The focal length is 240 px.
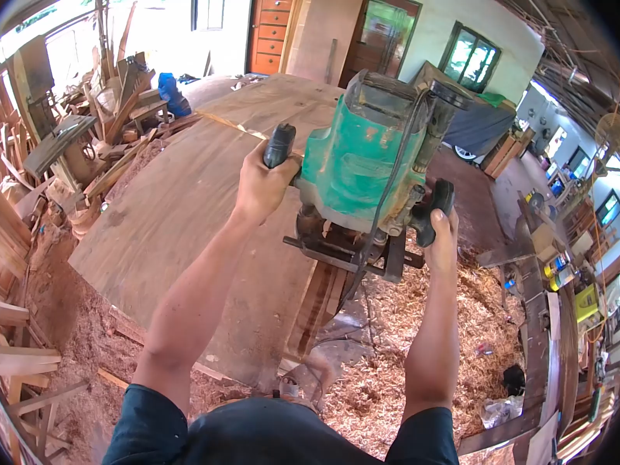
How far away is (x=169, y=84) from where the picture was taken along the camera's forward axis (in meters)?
2.08

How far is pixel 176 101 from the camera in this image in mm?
2280

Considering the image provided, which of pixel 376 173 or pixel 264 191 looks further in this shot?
pixel 264 191

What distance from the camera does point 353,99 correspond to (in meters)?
0.20

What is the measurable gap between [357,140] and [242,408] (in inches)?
21.28

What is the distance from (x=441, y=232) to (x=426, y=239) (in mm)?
33

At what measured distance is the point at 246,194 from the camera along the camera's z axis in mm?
301

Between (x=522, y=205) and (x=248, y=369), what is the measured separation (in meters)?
2.48

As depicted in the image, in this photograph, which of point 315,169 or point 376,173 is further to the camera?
point 315,169

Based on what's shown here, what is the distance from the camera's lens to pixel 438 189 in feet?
0.97

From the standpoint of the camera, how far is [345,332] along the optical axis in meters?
1.49

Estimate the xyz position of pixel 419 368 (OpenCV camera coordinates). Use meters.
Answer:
(0.173, 0.210, 0.298)

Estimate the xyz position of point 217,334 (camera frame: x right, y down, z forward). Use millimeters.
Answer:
(-282, 313, 643)

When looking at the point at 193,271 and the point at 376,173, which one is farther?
the point at 193,271

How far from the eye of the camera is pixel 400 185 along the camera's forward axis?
0.27 m

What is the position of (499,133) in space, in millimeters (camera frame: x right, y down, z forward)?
(3342, -1737, 2892)

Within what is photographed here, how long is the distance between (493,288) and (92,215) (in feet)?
11.75

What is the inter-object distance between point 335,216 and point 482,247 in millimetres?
2735

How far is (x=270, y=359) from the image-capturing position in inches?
24.71

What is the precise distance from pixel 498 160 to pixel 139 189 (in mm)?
5062

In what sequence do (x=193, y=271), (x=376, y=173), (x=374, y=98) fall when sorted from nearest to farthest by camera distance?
(x=374, y=98) → (x=376, y=173) → (x=193, y=271)

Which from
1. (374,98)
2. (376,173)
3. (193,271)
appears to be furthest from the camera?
(193,271)

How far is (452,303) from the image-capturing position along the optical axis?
0.31 metres
